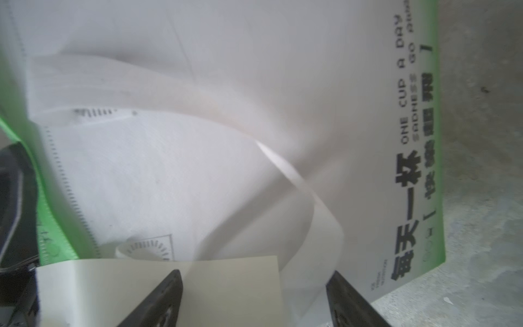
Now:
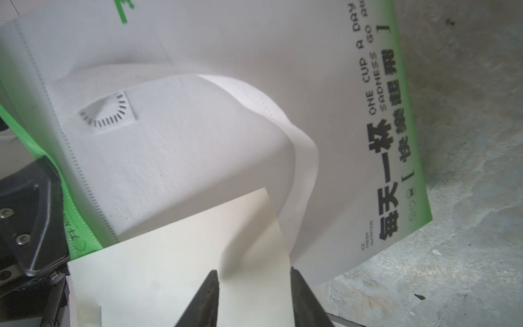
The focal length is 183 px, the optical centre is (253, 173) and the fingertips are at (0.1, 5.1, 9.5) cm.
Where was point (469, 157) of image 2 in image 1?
[491, 214]
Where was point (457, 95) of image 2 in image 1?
[485, 155]
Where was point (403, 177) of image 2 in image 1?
[425, 215]
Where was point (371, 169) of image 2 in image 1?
[393, 203]
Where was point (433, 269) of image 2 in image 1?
[442, 317]
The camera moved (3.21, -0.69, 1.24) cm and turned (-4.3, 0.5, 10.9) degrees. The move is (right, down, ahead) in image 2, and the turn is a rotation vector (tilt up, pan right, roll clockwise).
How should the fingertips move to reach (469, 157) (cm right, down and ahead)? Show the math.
Match in image 1: (491, 214)
Lens distortion: small
With the camera's turn undone = (491, 214) rotated by (4.3, -0.5, -10.9) degrees = (488, 155)
Shift in x = 488 - 469 = 19 px
Pixels from centre = 488 - 253 = 235 px
Depth = (focal length × move right - pixels from centre × move ahead) / shift = (183 × 3.21 - 235 × 1.24) / 19 = (587.43 - 291.4) / 19 = 296.03 / 19 = 15.6 cm
Right of the camera = (x - centre x) × depth / focal length = (469 - 253) × 15.6 / 183 = 18.4 cm
Down from the camera = (y - centre y) × depth / focal length = (157 - 173) × 15.6 / 183 = -1.4 cm
From the fingertips = (right, down, depth) - fingertips = (18.4, -1.4, 15.6) - (0.1, 5.1, 9.5) = (18.3, -6.5, 6.1) cm
Between the fingers? no
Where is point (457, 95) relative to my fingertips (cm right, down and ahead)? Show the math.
Match in image 1: (485, 155)
Lens distortion: small
With the camera's turn undone = (485, 155) rotated by (4.3, -0.5, -10.9) degrees = (476, 97)
Shift in x = 476 - 457 = 19 px
Pixels from centre = 476 - 253 = 223 px
Depth = (focal length × move right - pixels from centre × move ahead) / shift = (183 × 3.21 - 223 × 1.24) / 19 = (587.43 - 276.52) / 19 = 310.91 / 19 = 16.4 cm
Right of the camera ≈ 18.3 cm
Down from the camera ≈ -6.5 cm
From the fingertips = (right, down, depth) - fingertips = (18.3, -6.5, 16.4) - (0.1, 5.1, 9.5) = (18.2, -11.6, 6.9) cm
Between the fingers? no
